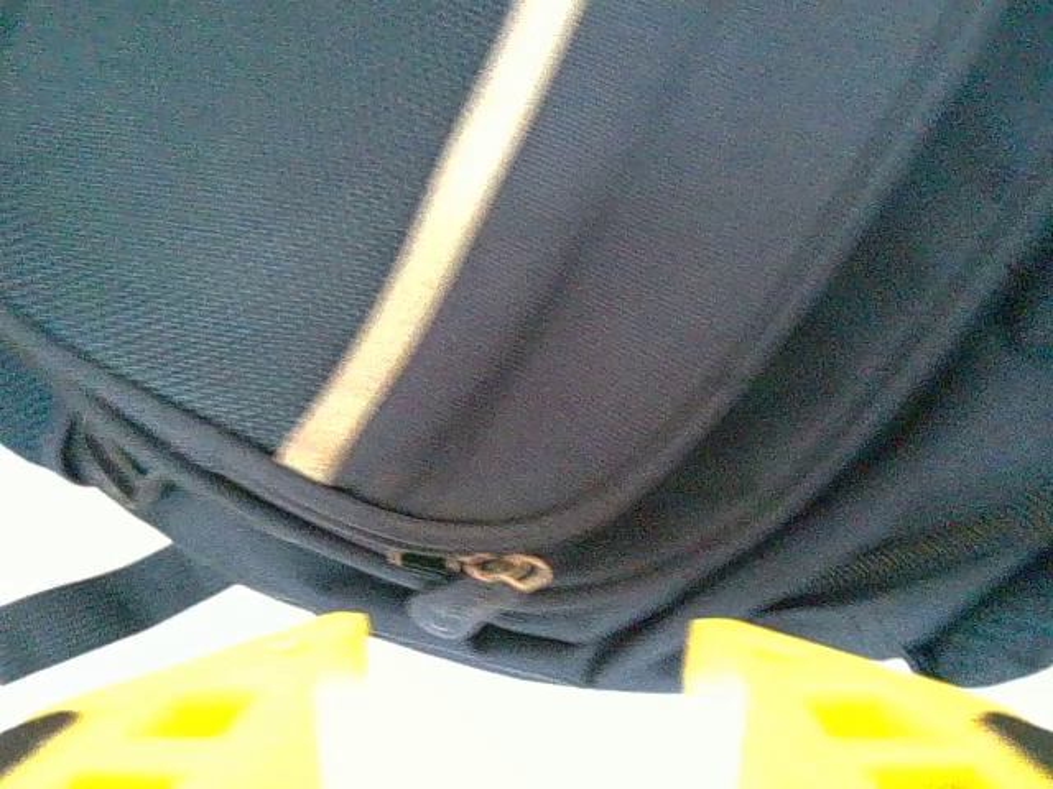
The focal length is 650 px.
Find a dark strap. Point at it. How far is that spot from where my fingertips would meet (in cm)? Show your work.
Where the fingertips would meet: pixel (529, 646), depth ≈ 9.3 cm
Dark strap: pixel (53, 625), depth ≈ 22.3 cm
Forward = object depth - fingertip depth = 22.3 - 9.3 = 13.0 cm
Right of the fingertips ≈ -16.5 cm
Down from the fingertips ≈ 4.3 cm
Total distance = sqrt(forward^2 + right^2 + down^2) = sqrt(13.0^2 + (-16.5)^2 + 4.3^2) = 21.4 cm
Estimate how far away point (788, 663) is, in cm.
7.5
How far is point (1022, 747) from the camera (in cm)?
5.9
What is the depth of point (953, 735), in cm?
6.1
